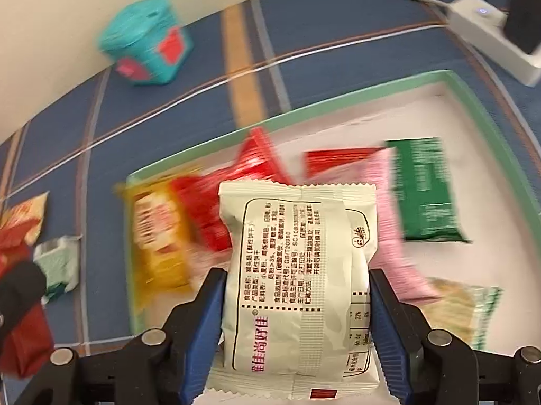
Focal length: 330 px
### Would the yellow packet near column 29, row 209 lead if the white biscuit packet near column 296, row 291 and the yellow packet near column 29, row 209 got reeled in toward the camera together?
no

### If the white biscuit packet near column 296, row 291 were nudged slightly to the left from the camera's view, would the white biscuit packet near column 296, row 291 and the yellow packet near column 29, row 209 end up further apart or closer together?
closer together

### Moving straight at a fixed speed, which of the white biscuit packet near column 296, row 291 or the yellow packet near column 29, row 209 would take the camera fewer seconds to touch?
the white biscuit packet

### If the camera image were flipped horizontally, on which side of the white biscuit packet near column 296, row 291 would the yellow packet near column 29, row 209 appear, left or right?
right

